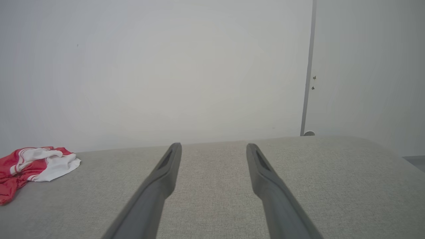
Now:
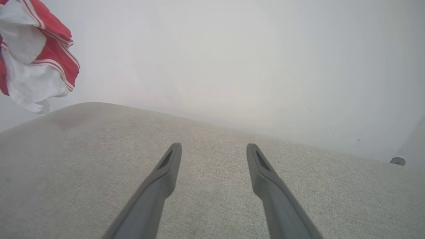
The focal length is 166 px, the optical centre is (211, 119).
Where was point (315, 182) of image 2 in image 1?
[233, 158]
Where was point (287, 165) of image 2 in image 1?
[216, 154]
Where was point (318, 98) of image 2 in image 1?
[237, 104]
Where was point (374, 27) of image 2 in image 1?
[251, 51]
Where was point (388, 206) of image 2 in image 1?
[276, 159]
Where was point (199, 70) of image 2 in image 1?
[145, 105]
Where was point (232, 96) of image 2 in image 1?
[178, 119]
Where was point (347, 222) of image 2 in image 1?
[248, 174]
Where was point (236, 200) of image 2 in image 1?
[181, 184]
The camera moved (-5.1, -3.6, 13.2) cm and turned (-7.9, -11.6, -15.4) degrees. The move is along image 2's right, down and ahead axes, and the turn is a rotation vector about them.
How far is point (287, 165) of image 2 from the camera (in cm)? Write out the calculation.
Same point in image 1: (216, 154)
Lens distortion: small
Corrected for the turn = (216, 154) rotated by (7.9, 11.6, 15.4) degrees = (243, 136)
Parallax in x = 243 - 287 = -44 px
Pixels from centre = 243 - 211 = 32 px
Depth = (focal length * move right - pixels from centre * move ahead) / parallax = (166 * (-5.1) - 32 * 13.2) / (-44) = (-846.6 - 422.4) / (-44) = -1269 / (-44) = 28.8 cm
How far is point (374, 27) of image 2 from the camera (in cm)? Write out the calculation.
Same point in image 1: (251, 51)
Lens distortion: too large to triangulate
Estimated depth ~ 33.2 cm
